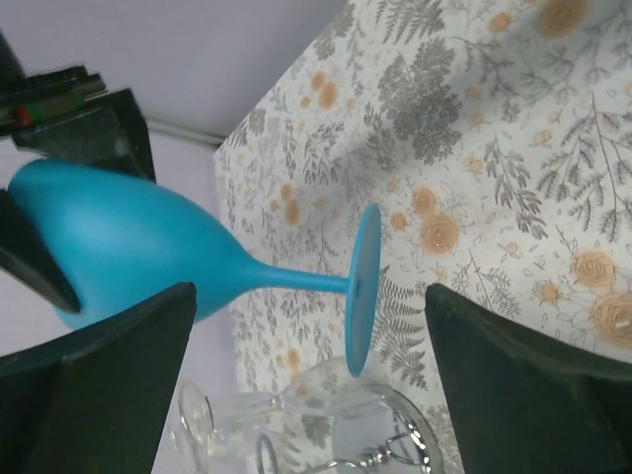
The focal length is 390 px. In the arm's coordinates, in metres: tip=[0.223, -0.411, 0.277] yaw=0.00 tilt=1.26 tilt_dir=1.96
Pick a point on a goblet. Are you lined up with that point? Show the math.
Goblet: at (123, 236)
Spot straight below the gripper: (359, 293)
Error right in the picture ≈ -0.058 m
Error up in the picture ≈ 0.023 m
Picture right, in the arm's axes = (cos(yaw), sin(yaw)) = (cos(0.00), sin(0.00)) = (1.000, 0.000)
Picture up, in the arm's axes = (-sin(yaw), cos(yaw)) = (0.000, 1.000)
Move = error right · picture right + error up · picture up = -0.058 · (1.000, 0.000) + 0.023 · (0.000, 1.000) = (-0.058, 0.023) m
Target = tip + move = (0.223, -0.411) + (-0.058, 0.023) = (0.165, -0.388) m
Distance to move = √((-0.058)² + 0.023²) = 0.062 m
Lined up (within 0.02 m)? 0.062 ≥ 0.02, so no
